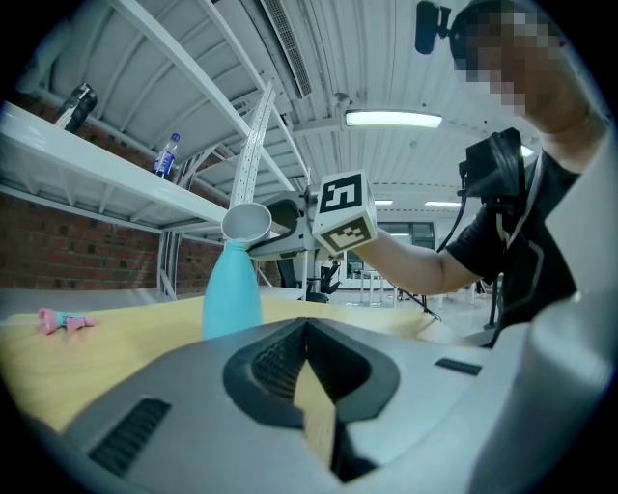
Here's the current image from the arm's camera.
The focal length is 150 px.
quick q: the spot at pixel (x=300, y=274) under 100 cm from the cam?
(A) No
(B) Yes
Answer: A
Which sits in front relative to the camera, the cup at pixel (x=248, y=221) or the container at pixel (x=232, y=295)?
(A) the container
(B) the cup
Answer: A
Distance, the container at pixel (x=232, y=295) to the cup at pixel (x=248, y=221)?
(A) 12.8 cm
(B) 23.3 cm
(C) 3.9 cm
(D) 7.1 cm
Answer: A
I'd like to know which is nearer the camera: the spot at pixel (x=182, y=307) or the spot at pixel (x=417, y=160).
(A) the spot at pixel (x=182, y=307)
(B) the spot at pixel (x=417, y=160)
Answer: A
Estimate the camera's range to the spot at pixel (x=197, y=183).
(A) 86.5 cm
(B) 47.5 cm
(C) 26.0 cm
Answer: A
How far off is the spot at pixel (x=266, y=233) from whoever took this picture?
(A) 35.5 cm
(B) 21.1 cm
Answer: B
